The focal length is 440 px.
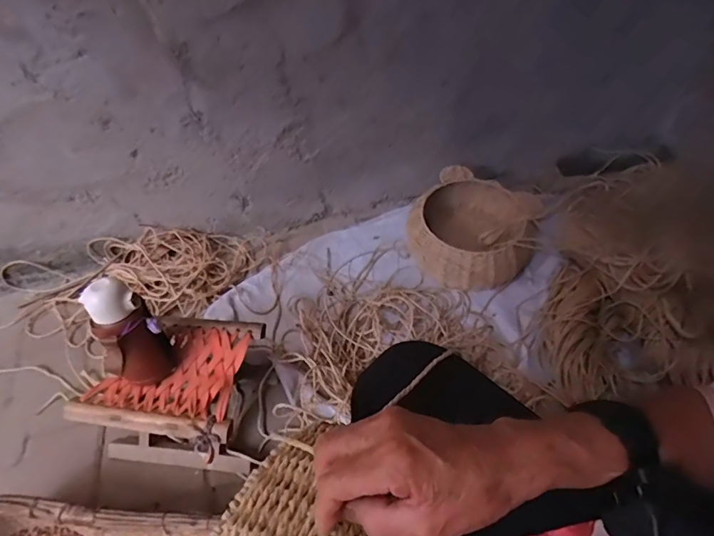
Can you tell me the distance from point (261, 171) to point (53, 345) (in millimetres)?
648

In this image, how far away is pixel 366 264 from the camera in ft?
3.80

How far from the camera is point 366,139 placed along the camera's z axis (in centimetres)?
116.9

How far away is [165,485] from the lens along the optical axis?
0.84m

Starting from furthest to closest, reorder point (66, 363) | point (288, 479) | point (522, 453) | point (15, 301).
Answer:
point (15, 301), point (66, 363), point (288, 479), point (522, 453)

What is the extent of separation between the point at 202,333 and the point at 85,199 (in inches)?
19.33

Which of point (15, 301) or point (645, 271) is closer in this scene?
point (645, 271)

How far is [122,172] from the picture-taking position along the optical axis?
102.1 centimetres

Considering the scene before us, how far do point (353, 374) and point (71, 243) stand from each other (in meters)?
0.80

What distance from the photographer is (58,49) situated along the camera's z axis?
2.649 ft

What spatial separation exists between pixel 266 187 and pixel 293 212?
12.9 centimetres

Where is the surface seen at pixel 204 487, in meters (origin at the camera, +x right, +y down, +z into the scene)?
(-0.289, 0.416, 0.839)

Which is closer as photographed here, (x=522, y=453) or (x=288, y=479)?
(x=522, y=453)

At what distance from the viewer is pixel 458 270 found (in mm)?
1078

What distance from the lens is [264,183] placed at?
1174 millimetres

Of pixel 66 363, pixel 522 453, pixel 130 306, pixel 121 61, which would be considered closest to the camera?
pixel 522 453

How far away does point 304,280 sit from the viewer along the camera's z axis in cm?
114.0

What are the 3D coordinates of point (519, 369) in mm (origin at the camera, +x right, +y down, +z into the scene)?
(349, 217, 950)

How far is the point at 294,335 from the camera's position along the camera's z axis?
103.6 cm

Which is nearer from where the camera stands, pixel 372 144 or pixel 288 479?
pixel 288 479

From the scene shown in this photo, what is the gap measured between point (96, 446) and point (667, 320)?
3.908 feet

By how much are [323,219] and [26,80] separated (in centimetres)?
74.9

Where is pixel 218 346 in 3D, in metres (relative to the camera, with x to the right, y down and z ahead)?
(-0.258, 0.147, 0.827)
